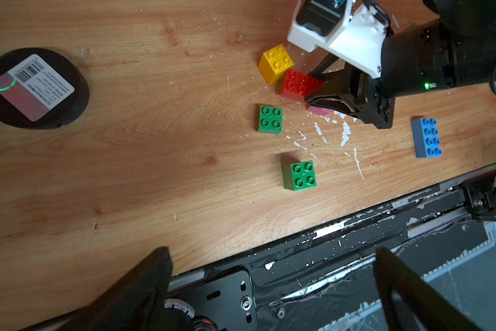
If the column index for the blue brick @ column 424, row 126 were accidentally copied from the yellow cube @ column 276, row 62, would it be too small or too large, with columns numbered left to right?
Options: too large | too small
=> too small
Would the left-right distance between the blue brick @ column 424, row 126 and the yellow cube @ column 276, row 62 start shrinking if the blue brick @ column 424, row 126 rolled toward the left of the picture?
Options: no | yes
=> yes
